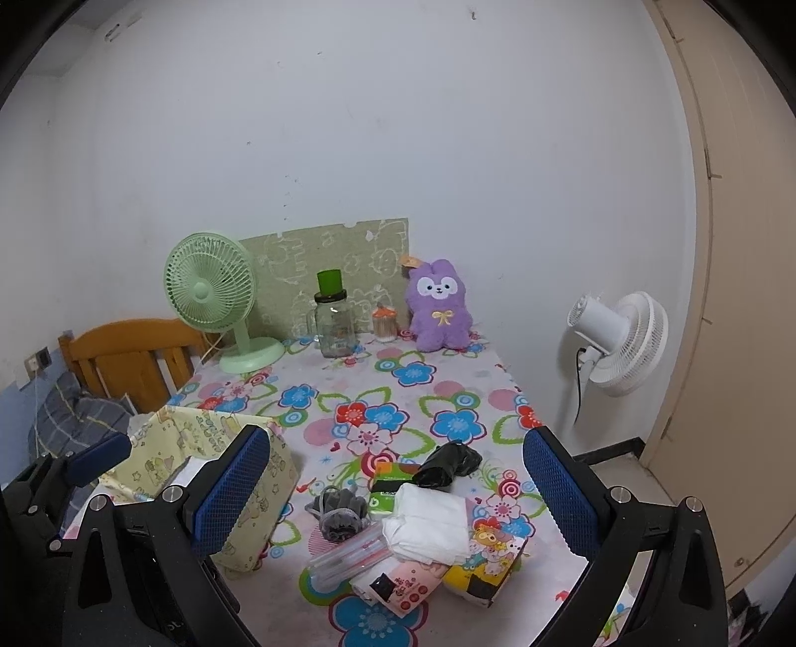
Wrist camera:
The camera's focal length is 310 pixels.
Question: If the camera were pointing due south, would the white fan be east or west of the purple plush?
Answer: west

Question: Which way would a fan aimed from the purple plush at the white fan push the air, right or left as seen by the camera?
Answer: right

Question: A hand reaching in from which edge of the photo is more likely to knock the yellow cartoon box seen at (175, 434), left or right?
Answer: left

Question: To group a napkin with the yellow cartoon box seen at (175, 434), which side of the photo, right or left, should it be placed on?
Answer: left

